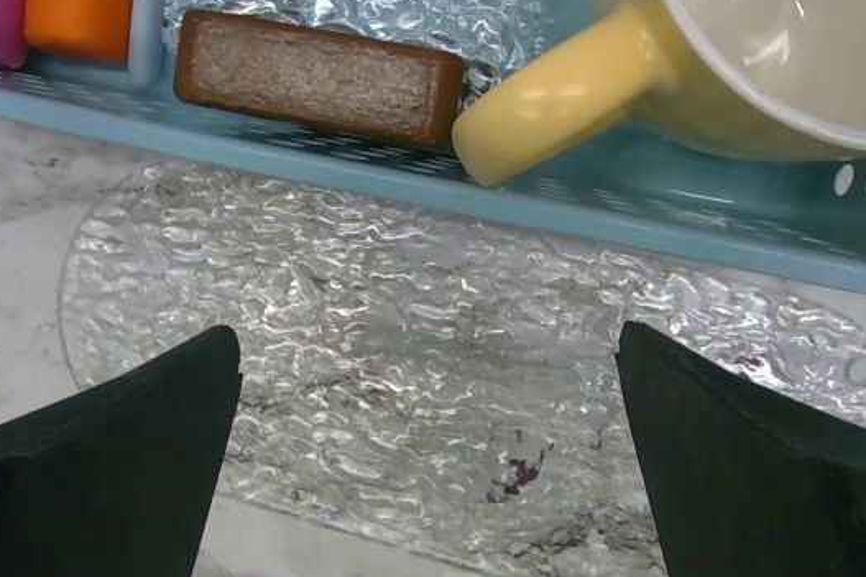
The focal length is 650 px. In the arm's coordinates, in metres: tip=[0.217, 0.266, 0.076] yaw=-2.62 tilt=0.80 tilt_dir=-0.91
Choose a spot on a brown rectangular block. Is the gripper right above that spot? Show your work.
Brown rectangular block: pixel (317, 78)
Going straight down, the gripper lands at: (464, 303)
Gap right in the image: about -0.019 m
Gap up in the image: about 0.058 m
Image right, in the arm's axes = (cos(yaw), sin(yaw)) = (cos(-2.62), sin(-2.62)) = (-0.867, -0.498)
Image up, in the arm's axes = (-sin(yaw), cos(yaw)) = (0.498, -0.867)
Move = gap right * image right + gap up * image up = -0.019 * (-0.867, -0.498) + 0.058 * (0.498, -0.867) = (0.045, -0.041) m
Target = tip + move = (0.217, 0.266) + (0.045, -0.041) = (0.262, 0.225) m
Distance to move = sqrt(0.045^2 + (-0.041)^2) = 0.061 m
Lined up (within 0.02 m)? 0.061 >= 0.02, so no
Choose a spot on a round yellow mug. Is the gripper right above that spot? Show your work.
Round yellow mug: pixel (794, 7)
Going straight down, the gripper lands at: (464, 303)
Gap right in the image: about 0.100 m
Gap up in the image: about 0.087 m
Image right, in the arm's axes = (cos(yaw), sin(yaw)) = (cos(-2.62), sin(-2.62)) = (-0.867, -0.498)
Image up, in the arm's axes = (-sin(yaw), cos(yaw)) = (0.498, -0.867)
Move = gap right * image right + gap up * image up = 0.100 * (-0.867, -0.498) + 0.087 * (0.498, -0.867) = (-0.043, -0.125) m
Target = tip + move = (0.217, 0.266) + (-0.043, -0.125) = (0.174, 0.141) m
Distance to move = sqrt((-0.043)^2 + (-0.125)^2) = 0.132 m
Lined up (within 0.02 m)? 0.132 >= 0.02, so no
